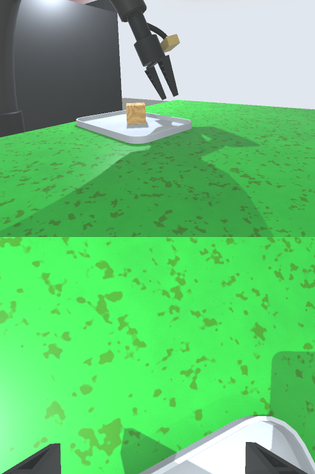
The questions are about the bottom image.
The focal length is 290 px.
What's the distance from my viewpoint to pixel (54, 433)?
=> 16.4 cm
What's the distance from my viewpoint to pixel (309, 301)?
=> 22.5 cm
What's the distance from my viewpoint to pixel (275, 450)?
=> 18.9 cm
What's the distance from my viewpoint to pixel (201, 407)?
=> 18.7 cm
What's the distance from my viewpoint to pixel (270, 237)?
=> 23.0 cm
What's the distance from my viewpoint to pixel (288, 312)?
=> 21.8 cm
